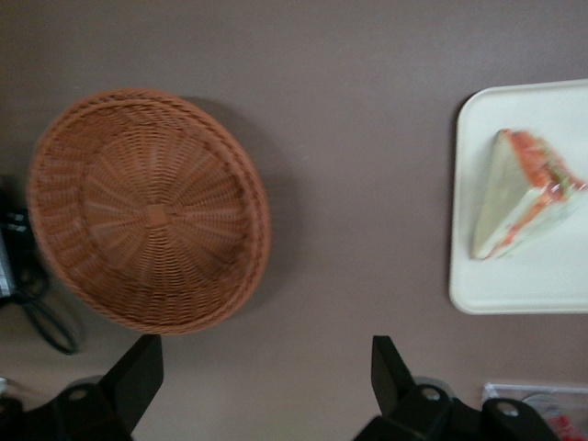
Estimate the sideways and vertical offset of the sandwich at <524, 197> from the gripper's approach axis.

right 22.8 centimetres; up 4.9 centimetres

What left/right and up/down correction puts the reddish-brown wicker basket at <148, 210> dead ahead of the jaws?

left 17.4 centimetres; up 2.2 centimetres

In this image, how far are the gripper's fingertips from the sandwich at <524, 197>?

29.5 centimetres

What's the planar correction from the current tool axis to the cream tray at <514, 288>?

right 28.4 centimetres; down 7.1 centimetres

